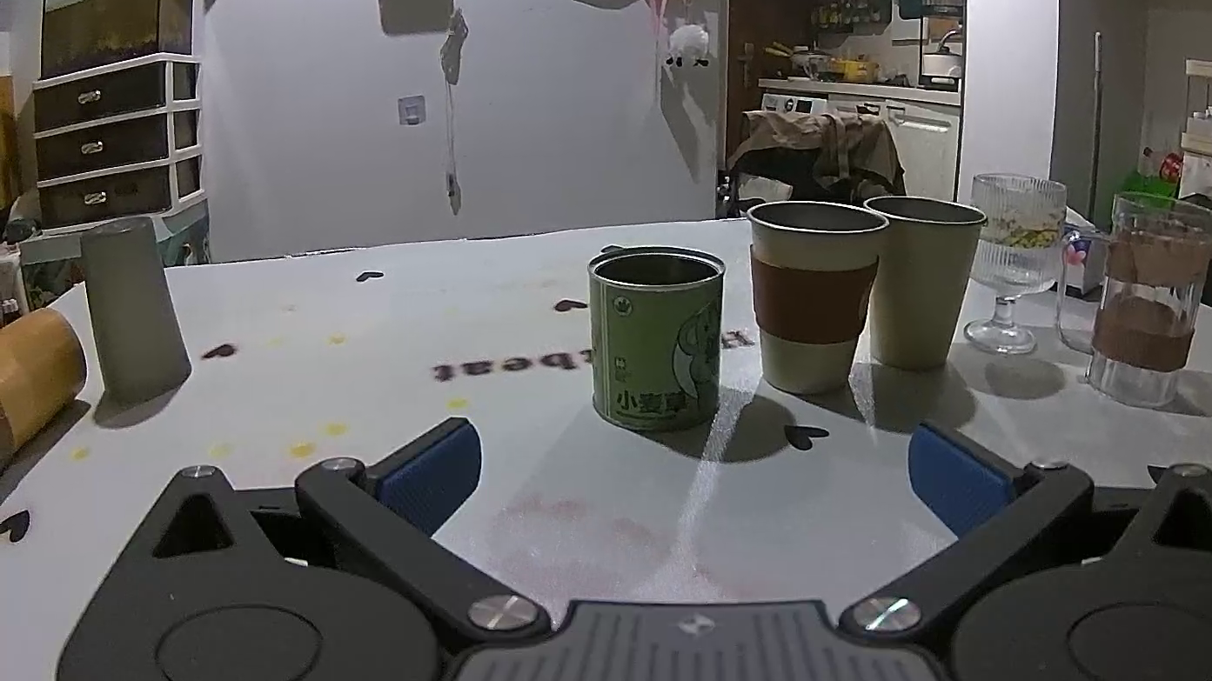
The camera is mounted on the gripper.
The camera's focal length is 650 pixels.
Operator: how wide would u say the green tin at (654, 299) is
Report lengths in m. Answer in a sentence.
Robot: Width-wise, the green tin at (654, 299) comes in at 0.065 m.
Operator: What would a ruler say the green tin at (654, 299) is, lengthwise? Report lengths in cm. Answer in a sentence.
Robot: The length of the green tin at (654, 299) is about 10.3 cm.
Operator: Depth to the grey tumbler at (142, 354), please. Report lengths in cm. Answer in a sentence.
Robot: From the lens, the grey tumbler at (142, 354) is about 30.8 cm away.
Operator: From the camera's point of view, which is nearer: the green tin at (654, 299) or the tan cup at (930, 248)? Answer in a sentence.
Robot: Looking at the green tin at (654, 299) and the tan cup at (930, 248), what sits nearer the lens is the green tin.
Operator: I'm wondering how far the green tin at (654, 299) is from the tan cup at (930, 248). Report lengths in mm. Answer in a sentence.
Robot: The direct distance between the tan cup at (930, 248) and the green tin at (654, 299) works out to 172 mm.
